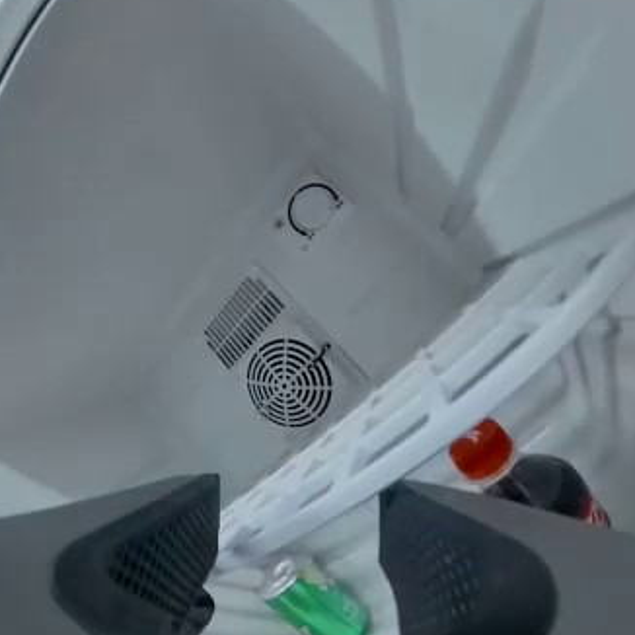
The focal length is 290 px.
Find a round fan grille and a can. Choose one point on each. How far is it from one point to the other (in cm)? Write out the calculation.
Round fan grille: pixel (289, 374), depth ~ 24.6 cm
Can: pixel (302, 595), depth ~ 21.4 cm
Offset in the image plane ~ 20.3 cm
Depth offset = 24.6 - 21.4 = 3.2 cm
Distance = sqrt(offset in the image plane**2 + depth offset**2) = sqrt(20.3**2 + 3.2**2) = 20.6 cm
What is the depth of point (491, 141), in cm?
7.1
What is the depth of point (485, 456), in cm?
11.9
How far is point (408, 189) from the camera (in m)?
0.164
